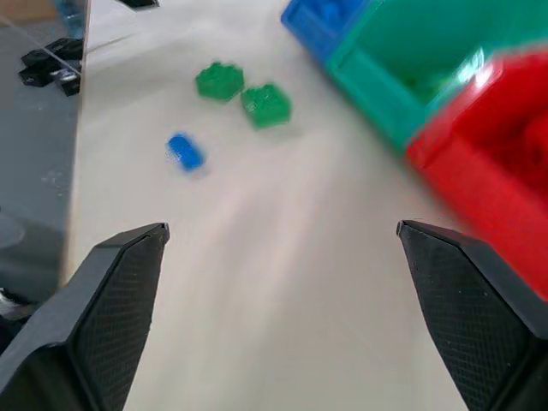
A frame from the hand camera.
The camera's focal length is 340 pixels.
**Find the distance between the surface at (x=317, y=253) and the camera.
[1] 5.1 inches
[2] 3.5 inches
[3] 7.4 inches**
3

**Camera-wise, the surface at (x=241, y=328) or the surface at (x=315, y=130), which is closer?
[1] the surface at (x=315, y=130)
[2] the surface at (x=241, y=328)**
2

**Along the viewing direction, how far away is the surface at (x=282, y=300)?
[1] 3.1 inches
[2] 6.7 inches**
2

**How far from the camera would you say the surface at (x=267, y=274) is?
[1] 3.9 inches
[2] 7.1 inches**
2

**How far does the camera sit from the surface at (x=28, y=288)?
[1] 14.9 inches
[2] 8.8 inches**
1

